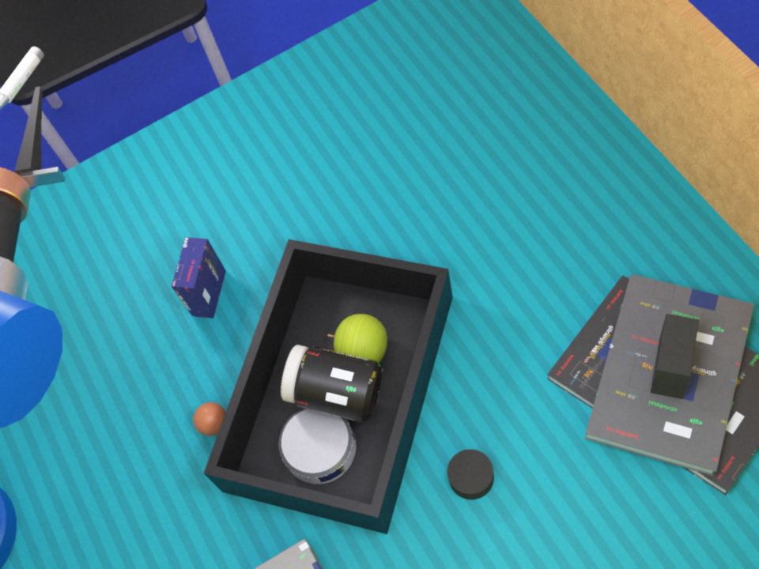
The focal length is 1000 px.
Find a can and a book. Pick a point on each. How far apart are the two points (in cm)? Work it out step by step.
Can: pixel (317, 446), depth ≈ 113.0 cm
Book: pixel (632, 367), depth ≈ 112.7 cm
Difference across the image ≈ 36.5 cm
Depth difference = 113.0 - 112.7 = 0.3 cm
Total distance = √(difference across the image² + depth difference²) = √(36.5² + 0.3²) = 36.5 cm
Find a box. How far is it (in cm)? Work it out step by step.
Position in the image: (198, 277)
Edges: (189, 312), (208, 241)
Size in pixels = √((208 - 189)² + (312 - 241)²) = 73 px
Real size ≈ 9.4 cm
Depth = focal length · real size / size in pixels = 1000 · 9.4 / 73 = 128.8 cm
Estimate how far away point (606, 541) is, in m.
1.076
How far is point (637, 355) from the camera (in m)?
1.133
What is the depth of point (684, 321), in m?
1.071
